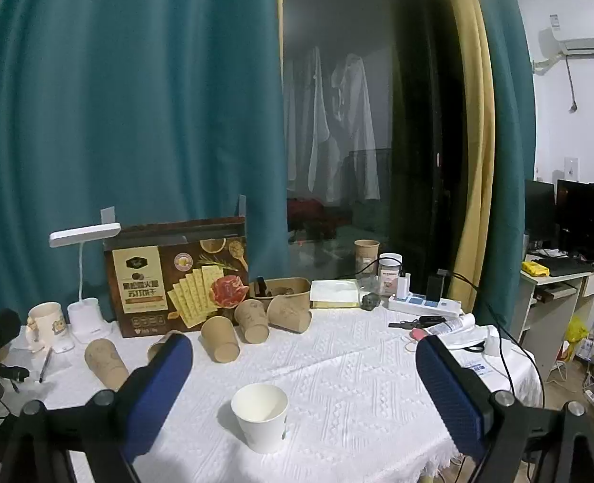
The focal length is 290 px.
What's the z-distance of point 431,222 from the camera? Answer in inches. Round it. Tell me briefly.
Depth: 50 inches.
Is a power strip in the frame?
Yes
What is the depth value of point 179,97? Answer in inches. Round it. Tell me briefly.
About 26 inches from the camera.
